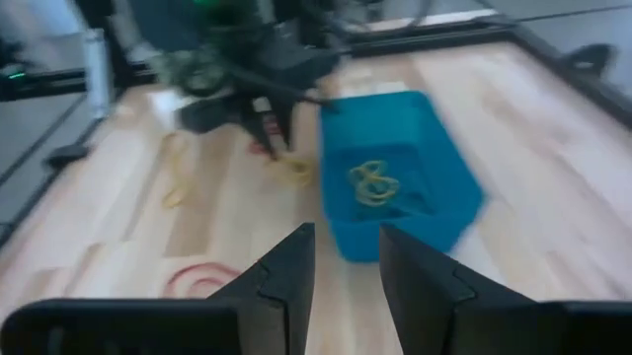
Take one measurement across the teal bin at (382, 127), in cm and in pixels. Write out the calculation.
Actual size: about 14.8 cm
Opposite edges: (322, 184), (466, 166)
Size in the image = sqrt((466 - 322)^2 + (184 - 166)^2) = 145 px
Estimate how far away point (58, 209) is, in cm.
38.4
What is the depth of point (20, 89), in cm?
61.0
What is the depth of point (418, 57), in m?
0.581
